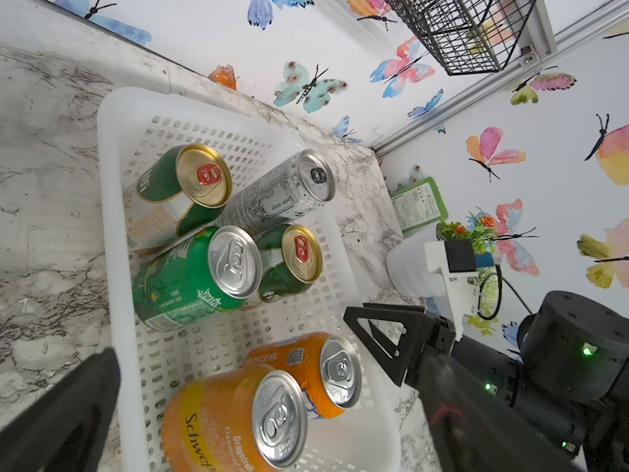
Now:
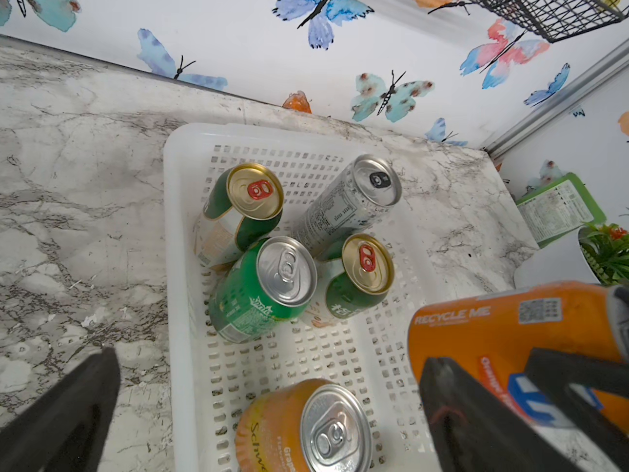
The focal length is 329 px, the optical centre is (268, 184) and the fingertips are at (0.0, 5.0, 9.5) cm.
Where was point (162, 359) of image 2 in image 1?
[74, 356]
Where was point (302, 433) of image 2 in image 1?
[253, 420]
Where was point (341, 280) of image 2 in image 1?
[278, 269]
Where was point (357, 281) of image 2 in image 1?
[294, 270]
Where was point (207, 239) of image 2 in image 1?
[140, 222]
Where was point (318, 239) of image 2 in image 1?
[249, 224]
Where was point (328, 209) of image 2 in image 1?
[267, 198]
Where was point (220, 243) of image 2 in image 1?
[156, 227]
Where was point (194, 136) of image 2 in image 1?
[132, 102]
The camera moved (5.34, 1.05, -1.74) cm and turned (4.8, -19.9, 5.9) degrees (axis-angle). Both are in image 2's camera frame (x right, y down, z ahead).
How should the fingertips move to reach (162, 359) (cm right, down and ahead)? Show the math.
In image 1: (74, 356)
Lens distortion: small
With the camera's turn undone = (74, 356) rotated by (-4.8, 19.9, -5.9) degrees = (219, 382)
Parallax in x = 219 - 162 = 57 px
Pixels from centre = 219 - 268 = -49 px
Depth = (focal length * move right - pixels from centre * move ahead) / parallax = (329 * 5.34 - (-49) * (-1.74)) / 57 = (1756.86 - 85.26) / 57 = 1671.6 / 57 = 29.3 cm
Right of the camera: about -9.5 cm
Down from the camera: about 14.6 cm
Offset = (right, down, depth) - fingertips = (-9.5, 14.6, 29.3) - (0.0, 5.0, 9.5) = (-9.5, 9.6, 19.8) cm
Between the fingers? no
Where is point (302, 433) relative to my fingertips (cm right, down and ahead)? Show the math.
In image 1: (253, 420)
Lens distortion: small
With the camera's turn undone = (253, 420) rotated by (-4.8, 19.9, -5.9) degrees = (404, 476)
Parallax in x = 404 - 302 = 102 px
Pixels from centre = 404 - 268 = 136 px
Depth = (focal length * move right - pixels from centre * move ahead) / parallax = (329 * 5.34 - 136 * (-1.74)) / 102 = (1756.86 - (-236.64)) / 102 = 1993.5 / 102 = 19.5 cm
Right of the camera: about 2.0 cm
Down from the camera: about 13.8 cm
Offset = (right, down, depth) - fingertips = (2.0, 13.8, 19.5) - (0.0, 5.0, 9.5) = (2.0, 8.8, 10.0) cm
Between the fingers? no
